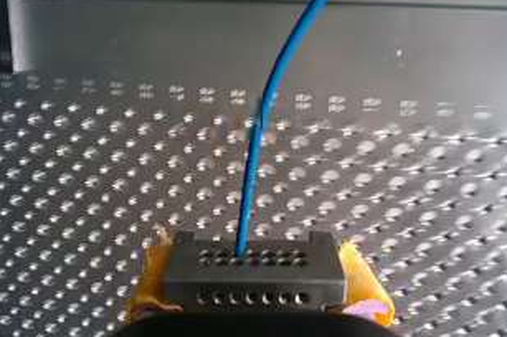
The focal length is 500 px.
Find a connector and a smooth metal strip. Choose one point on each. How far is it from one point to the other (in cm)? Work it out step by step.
Connector: at (253, 268), depth ≈ 11.4 cm
Smooth metal strip: at (390, 38), depth ≈ 27.8 cm
Difference across the image ≈ 13.1 cm
Depth difference = 27.8 − 11.4 = 16.4 cm
Distance = √(difference across the image² + depth difference²) = √(13.1² + 16.4²) = 21.0 cm
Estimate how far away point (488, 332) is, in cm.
31.2
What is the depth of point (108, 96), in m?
0.323
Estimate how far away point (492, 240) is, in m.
0.296
